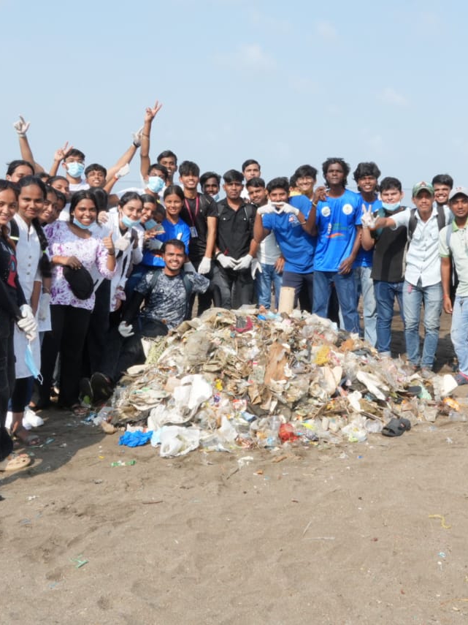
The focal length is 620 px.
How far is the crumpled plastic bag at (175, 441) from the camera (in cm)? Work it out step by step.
Edges: (151, 441), (200, 441)
Real size ≈ 39.4 cm
Size in the image = 200 - 151 = 49 px
Depth = focal length × real size / size in the image = 620 × 39.4 / 49 = 498.5 cm
